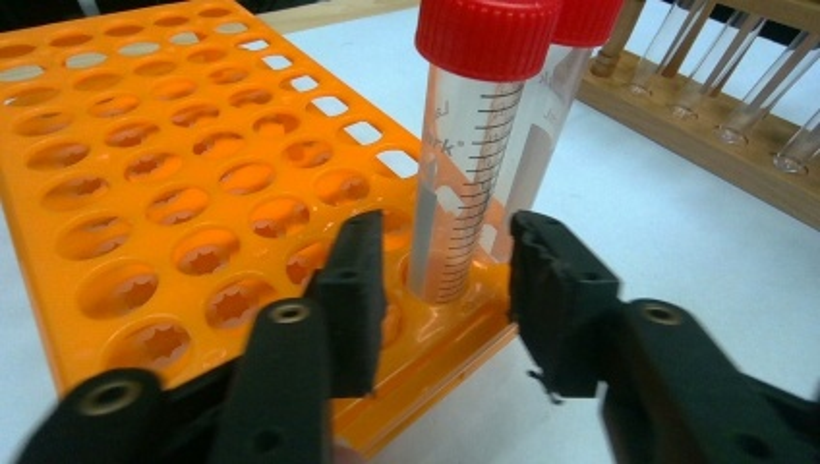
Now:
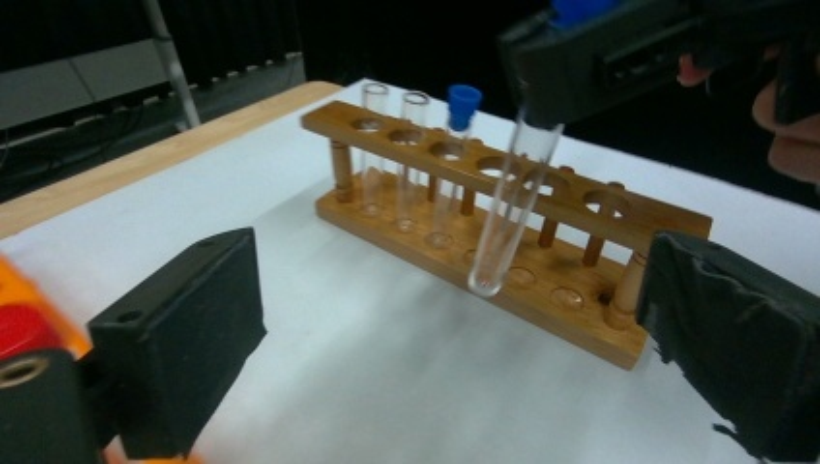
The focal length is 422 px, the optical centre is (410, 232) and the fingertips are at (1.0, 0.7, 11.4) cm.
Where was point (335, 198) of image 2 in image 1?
[591, 68]
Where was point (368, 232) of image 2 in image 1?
[631, 113]
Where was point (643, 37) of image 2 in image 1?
out of view
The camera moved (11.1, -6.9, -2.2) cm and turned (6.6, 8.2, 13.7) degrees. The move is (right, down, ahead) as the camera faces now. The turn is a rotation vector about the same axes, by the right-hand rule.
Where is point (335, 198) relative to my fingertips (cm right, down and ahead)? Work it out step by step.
In image 1: (591, 68)
Lens distortion: small
With the camera's turn undone = (591, 68) rotated by (-6.6, -8.2, -13.7) degrees = (484, 99)
Shift in x = 484 - 335 = 149 px
Pixels from centre = 484 - 410 = 74 px
Depth = (focal length × move right - pixels from centre × move ahead) / shift = (422 × 11.1 - 74 × (-2.2)) / 149 = (4684.2 - (-162.8)) / 149 = 4847 / 149 = 32.5 cm
Right of the camera = (x - centre x) × depth / focal length = (335 - 410) × 32.5 / 422 = -5.8 cm
Down from the camera = (y - centre y) × depth / focal length = (198 - 232) × 32.5 / 422 = -2.6 cm
Offset = (right, down, depth) - fingertips = (-5.8, -2.6, 32.5) - (1.0, 0.7, 11.4) = (-6.8, -3.3, 21.1) cm
Would the fingertips close on that exact spot? no
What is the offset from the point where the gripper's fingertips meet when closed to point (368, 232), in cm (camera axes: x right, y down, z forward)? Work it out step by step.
In image 1: (631, 113)
Lens distortion: small
With the camera's turn undone = (631, 113) rotated by (-6.6, -8.2, -13.7) degrees = (529, 131)
Shift in x = 529 - 368 = 161 px
Pixels from centre = 529 - 410 = 119 px
Depth = (focal length × move right - pixels from centre × move ahead) / shift = (422 × 11.1 - 119 × (-2.2)) / 161 = (4684.2 - (-261.8)) / 161 = 4946 / 161 = 30.7 cm
Right of the camera = (x - centre x) × depth / focal length = (368 - 410) × 30.7 / 422 = -3.1 cm
Down from the camera = (y - centre y) × depth / focal length = (232 - 232) × 30.7 / 422 = 0.0 cm
Offset = (right, down, depth) - fingertips = (-3.1, 0.0, 30.7) - (1.0, 0.7, 11.4) = (-4.1, -0.7, 19.3) cm
Would the fingertips close on that exact spot? no
